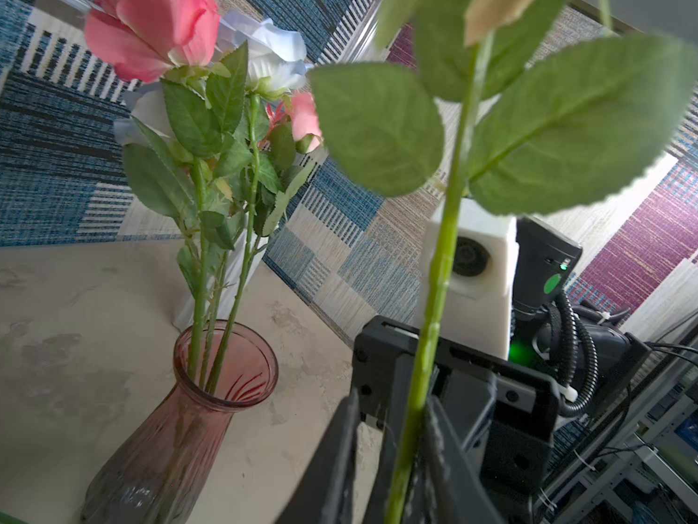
Suppose a pointer is wrongly resting on the red vase instead of the pink bloom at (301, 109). To fix it, should it slide left or right in the picture?
Right.
A curtain drawn across the picture starting from the left side would cover which first, the red vase or the pink bloom?
The red vase.
Turn the image a quarter turn counterclockwise. Which of the red vase or the pink bloom would then be further left?
The pink bloom.
